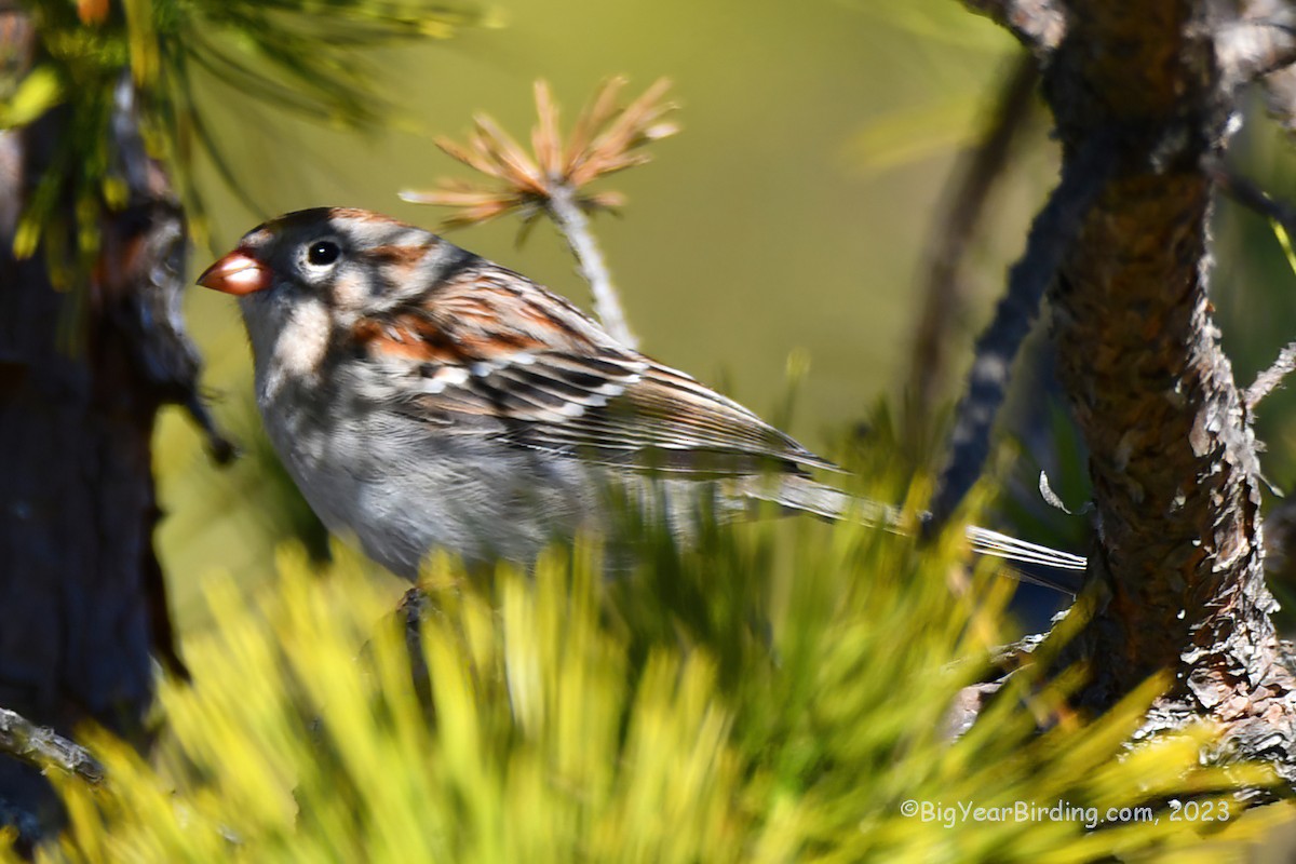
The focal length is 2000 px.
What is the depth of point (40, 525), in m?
0.268
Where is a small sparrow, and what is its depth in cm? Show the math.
Pixel: (490, 402)
Edges: (199, 279), (1074, 590)
Size in the image = sqrt((1074 - 199)**2 + (590 - 279)**2) = 929 px
True size ~ 14.2 cm
Depth = focal length * true size / size in the image = 2000 * 14.2 / 929 = 30.6 cm
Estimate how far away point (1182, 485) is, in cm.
19.8
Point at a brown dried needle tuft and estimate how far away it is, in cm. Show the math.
Pixel: (558, 174)
Edges: (406, 200), (678, 130)
Size in the image = sqrt((678 - 406)**2 + (200 - 130)**2) = 281 px
True size ~ 4.0 cm
Depth = focal length * true size / size in the image = 2000 * 4.0 / 281 = 28.5 cm
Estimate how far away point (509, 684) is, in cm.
19.0
